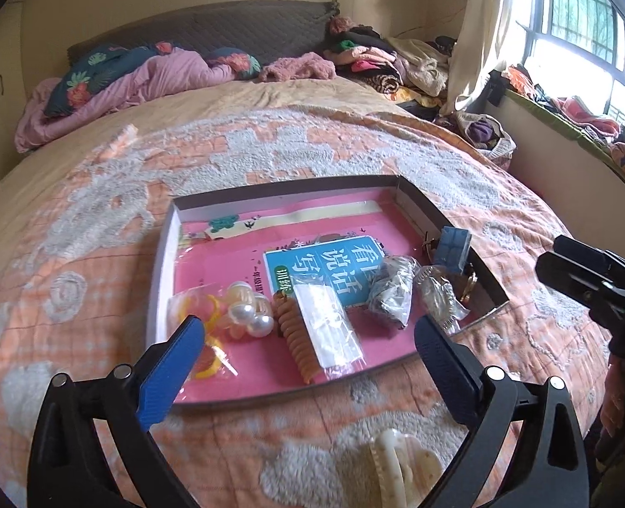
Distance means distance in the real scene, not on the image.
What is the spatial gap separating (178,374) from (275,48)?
6.608 feet

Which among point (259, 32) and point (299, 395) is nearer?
point (299, 395)

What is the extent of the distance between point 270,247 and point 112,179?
37.2 cm

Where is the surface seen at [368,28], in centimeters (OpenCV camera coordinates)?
(43.1, -166.6, 134.4)

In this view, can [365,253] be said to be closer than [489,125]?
Yes

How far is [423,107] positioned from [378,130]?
1172mm

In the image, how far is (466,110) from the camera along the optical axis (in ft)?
4.327

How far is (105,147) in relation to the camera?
0.450 metres

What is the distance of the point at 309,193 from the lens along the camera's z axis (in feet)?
1.042

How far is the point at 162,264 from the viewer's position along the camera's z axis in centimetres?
20.8

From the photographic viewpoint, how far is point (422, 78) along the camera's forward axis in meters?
1.251

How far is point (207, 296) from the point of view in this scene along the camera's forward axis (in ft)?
0.671

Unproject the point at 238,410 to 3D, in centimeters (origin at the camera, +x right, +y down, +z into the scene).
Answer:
(-5.1, 11.1, 15.4)

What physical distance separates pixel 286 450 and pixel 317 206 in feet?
0.877

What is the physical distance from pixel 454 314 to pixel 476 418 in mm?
165

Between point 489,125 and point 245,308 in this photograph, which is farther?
point 489,125

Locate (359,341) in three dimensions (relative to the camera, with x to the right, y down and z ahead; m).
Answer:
(0.039, 0.072, 0.201)

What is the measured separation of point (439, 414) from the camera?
6.43 inches

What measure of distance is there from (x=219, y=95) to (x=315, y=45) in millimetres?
1131

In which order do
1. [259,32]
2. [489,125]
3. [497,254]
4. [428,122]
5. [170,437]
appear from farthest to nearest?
1. [259,32]
2. [489,125]
3. [428,122]
4. [497,254]
5. [170,437]

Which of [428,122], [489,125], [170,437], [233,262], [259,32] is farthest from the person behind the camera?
[259,32]

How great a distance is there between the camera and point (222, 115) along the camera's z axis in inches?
24.89

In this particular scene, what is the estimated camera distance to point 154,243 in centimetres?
26.3
